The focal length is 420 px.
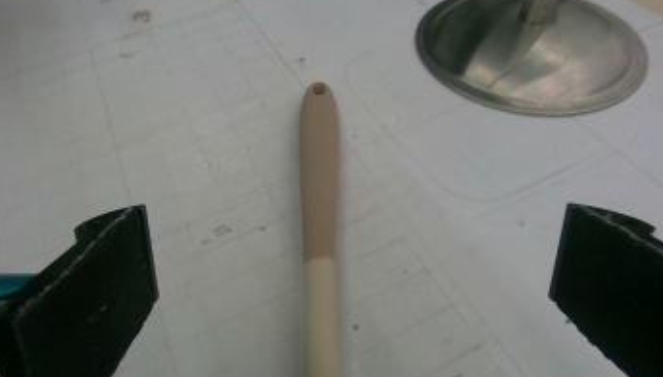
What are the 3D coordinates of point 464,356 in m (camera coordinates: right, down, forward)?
(0.054, 0.069, 0.170)

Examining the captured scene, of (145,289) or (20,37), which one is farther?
(20,37)

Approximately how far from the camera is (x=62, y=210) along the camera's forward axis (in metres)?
0.222

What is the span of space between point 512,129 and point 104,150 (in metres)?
0.244

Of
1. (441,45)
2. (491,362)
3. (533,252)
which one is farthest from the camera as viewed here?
(441,45)

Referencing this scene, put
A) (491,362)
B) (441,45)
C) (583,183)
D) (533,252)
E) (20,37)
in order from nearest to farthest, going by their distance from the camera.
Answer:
(491,362) → (533,252) → (583,183) → (441,45) → (20,37)

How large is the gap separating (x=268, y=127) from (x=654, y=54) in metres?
0.258

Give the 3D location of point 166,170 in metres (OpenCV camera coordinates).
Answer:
(-0.096, -0.011, 0.238)

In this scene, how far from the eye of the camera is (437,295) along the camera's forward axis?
0.615ft

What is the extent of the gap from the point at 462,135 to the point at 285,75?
0.407 feet

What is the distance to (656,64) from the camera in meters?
0.283

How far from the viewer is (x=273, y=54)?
30.5 cm

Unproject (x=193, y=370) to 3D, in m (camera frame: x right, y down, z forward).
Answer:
(-0.058, 0.076, 0.168)

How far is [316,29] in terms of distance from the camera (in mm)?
322

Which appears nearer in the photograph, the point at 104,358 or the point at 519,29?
the point at 104,358

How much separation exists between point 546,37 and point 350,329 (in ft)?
0.791

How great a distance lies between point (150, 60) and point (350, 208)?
20.0 centimetres

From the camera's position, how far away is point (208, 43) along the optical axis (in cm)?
31.7

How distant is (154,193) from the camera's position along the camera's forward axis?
22.7 centimetres

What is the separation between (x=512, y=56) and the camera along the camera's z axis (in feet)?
0.926

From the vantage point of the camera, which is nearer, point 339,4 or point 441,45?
point 441,45

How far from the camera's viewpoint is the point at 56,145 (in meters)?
0.254

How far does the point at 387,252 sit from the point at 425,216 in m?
0.030
